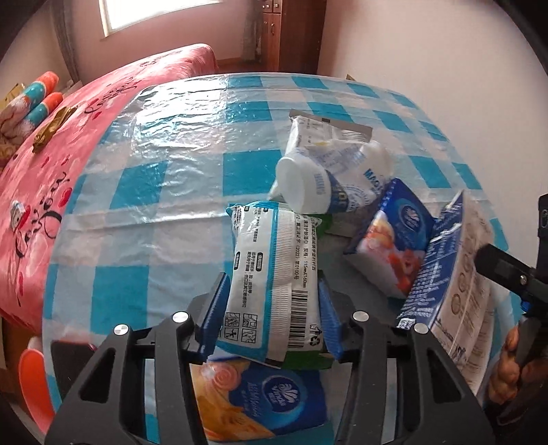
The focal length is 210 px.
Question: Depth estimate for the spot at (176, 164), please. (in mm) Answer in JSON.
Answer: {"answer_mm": 185}

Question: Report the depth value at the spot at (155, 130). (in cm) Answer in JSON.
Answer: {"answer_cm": 21}

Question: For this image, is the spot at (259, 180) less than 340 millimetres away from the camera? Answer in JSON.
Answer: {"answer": true}

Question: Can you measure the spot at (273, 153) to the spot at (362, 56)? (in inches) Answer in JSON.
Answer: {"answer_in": 41}

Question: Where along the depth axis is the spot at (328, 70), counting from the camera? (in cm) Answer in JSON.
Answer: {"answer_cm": 112}

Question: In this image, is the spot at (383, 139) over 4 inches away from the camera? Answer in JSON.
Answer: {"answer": true}

